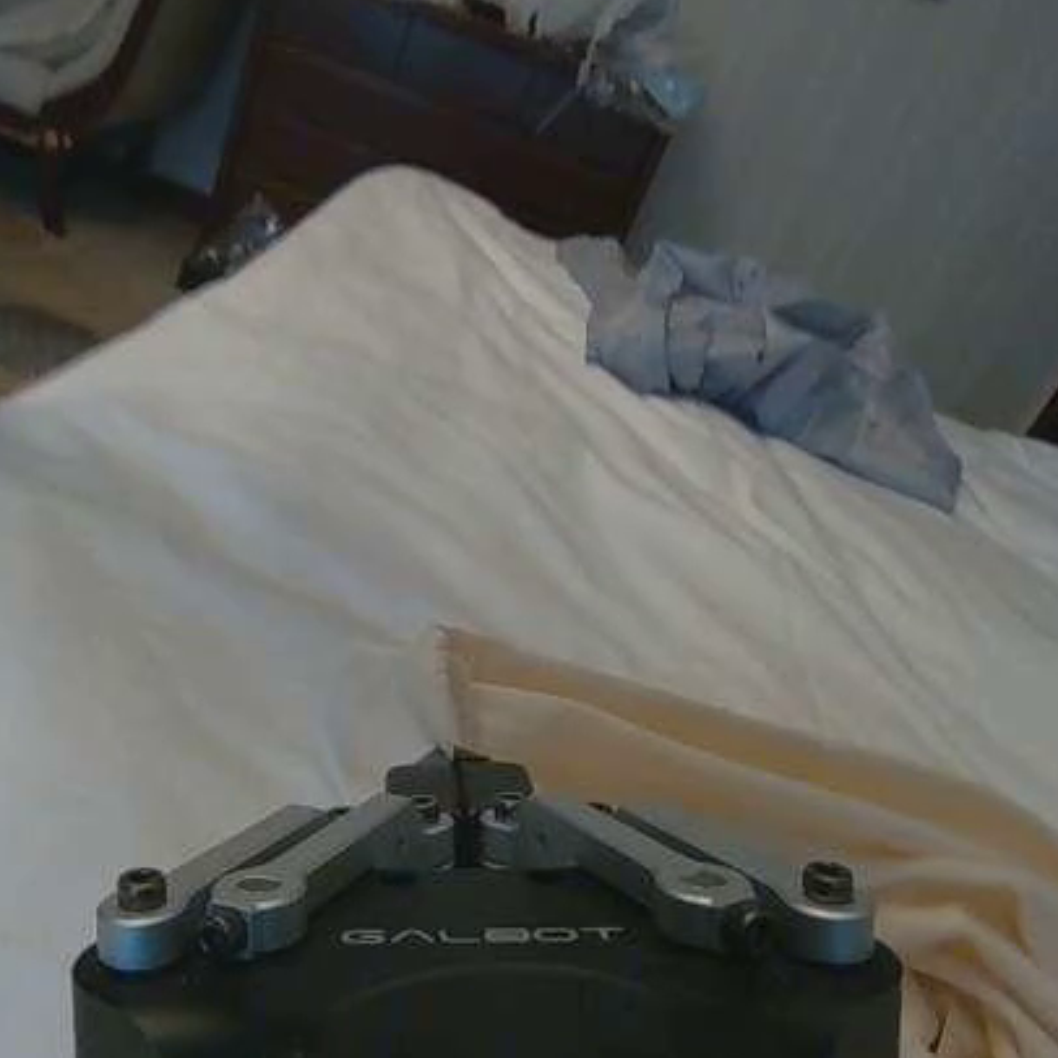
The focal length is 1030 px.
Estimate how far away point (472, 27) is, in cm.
270.0
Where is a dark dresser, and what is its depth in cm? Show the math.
Pixel: (371, 76)
Opposite edges: (247, 80), (650, 177)
Size in pixels = √((650 − 247)² + (177 − 80)²) = 415 px
Physical size ≈ 113.7 cm
Depth = focal length × physical size / size in pixels = 1030 × 113.7 / 415 = 282.2 cm
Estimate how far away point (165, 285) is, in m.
2.755
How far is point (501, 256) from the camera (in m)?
1.278
